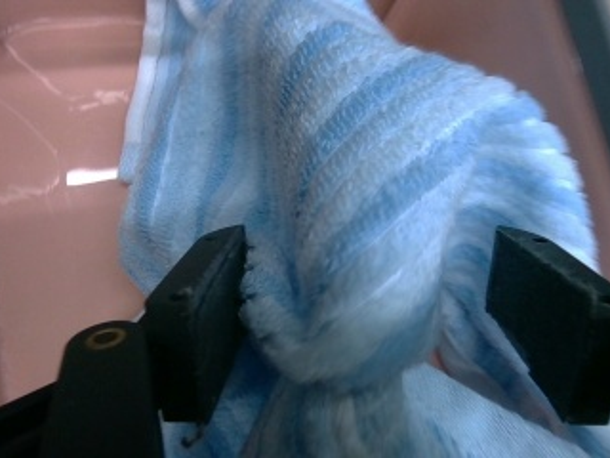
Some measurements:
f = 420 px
farther one between the surface at (443,62) and the surface at (71,138) = The surface at (71,138)
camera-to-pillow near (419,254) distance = Not found
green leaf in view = NO
dist the towel near (378,191) to the surface at (16,46) = 6.3 in
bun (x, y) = Not visible
the surface at (273,333) z-depth = 2.9 in
